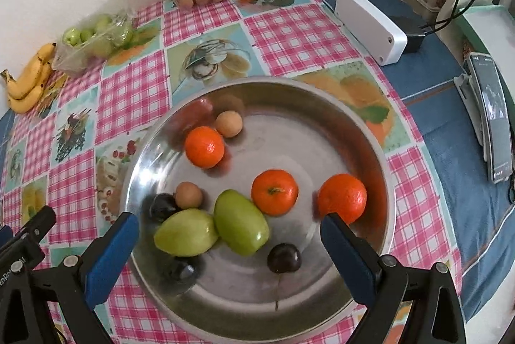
the depth at the bowl? (in cm) Round it. Return JSON. -> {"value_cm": 20}
What's the camera's distance to the pale green fruit at (242, 224)? (in cm) Round it. Return JSON. -> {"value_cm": 15}
Across, is the pale green fruit at (242, 224) bigger than 6 centimetres? Return JSON. -> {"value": false}
